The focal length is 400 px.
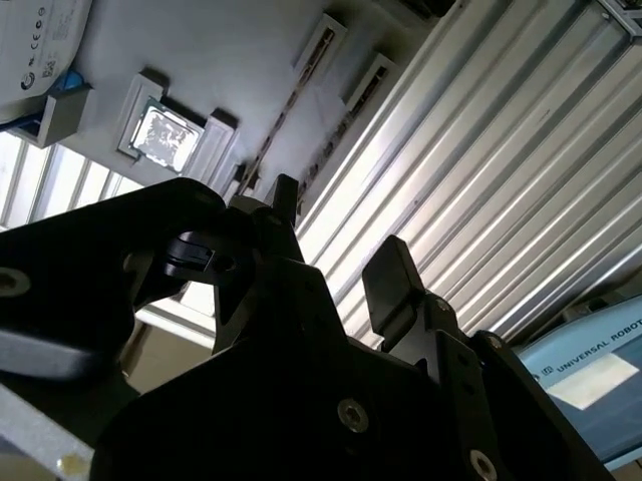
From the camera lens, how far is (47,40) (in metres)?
0.198

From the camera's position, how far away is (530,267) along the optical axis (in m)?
0.328

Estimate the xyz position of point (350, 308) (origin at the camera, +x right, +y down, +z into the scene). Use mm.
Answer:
(27, 60, 345)

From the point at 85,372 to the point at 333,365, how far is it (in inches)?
1.60

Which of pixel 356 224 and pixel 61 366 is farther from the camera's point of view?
pixel 356 224

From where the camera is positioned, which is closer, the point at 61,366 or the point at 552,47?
the point at 61,366

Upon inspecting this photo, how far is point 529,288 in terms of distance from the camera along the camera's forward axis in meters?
0.338

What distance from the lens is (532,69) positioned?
250mm

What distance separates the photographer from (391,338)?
12.3 cm

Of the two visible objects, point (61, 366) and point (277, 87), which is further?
point (277, 87)

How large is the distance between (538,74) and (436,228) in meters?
0.122

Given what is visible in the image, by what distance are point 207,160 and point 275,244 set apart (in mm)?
176

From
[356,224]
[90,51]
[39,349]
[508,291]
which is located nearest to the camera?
[39,349]

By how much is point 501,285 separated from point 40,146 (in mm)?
345

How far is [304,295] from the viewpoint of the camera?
0.086 meters

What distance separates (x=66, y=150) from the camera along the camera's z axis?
0.270m

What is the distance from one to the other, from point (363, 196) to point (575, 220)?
0.550ft

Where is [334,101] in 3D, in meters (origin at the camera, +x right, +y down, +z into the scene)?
(0.009, -0.088, 0.252)

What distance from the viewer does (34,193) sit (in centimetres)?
28.6

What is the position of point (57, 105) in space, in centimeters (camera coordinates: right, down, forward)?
(-14.5, -7.4, 21.6)

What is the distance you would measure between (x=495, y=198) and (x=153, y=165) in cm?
24.6

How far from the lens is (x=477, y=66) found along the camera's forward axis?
24.8 cm

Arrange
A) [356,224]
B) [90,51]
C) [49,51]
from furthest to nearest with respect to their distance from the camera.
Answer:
[356,224]
[90,51]
[49,51]
